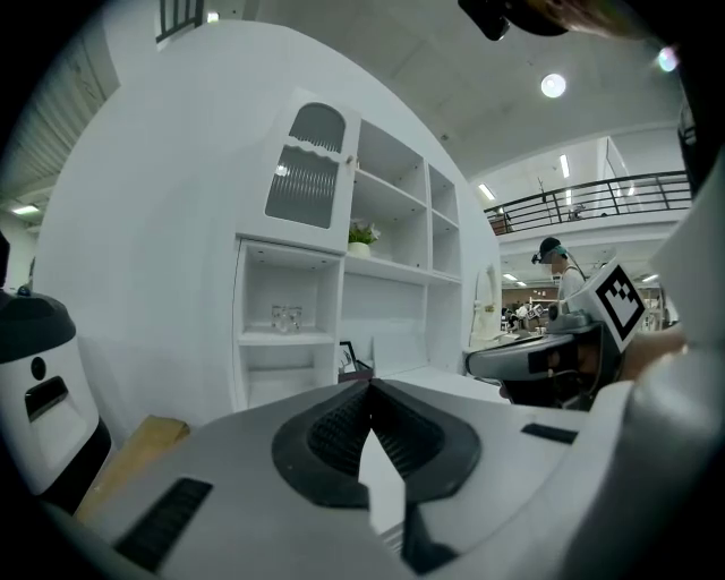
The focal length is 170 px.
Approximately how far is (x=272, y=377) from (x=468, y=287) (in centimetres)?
154.0

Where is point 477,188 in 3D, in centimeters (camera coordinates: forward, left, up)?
(429.3, -354.1, 323.2)

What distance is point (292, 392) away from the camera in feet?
1.924

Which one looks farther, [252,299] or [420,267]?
[420,267]

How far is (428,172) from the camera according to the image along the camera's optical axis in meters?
0.760

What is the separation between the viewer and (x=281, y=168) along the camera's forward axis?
39.0 centimetres

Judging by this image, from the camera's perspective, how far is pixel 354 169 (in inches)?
20.00

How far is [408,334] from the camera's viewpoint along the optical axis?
97.0 cm

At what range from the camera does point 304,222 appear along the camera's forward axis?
1.400ft

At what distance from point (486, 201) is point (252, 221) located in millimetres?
6277

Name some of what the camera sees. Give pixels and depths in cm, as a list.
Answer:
- cup (284, 318): 44.9 cm

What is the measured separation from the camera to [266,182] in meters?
0.370

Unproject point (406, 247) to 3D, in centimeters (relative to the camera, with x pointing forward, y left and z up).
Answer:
(82.3, -20.9, 22.1)

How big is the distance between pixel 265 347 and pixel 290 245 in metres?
0.403

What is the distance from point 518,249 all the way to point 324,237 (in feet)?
16.680

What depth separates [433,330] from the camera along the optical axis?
39.22 inches

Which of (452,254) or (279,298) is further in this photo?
(452,254)

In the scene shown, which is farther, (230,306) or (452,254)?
(452,254)
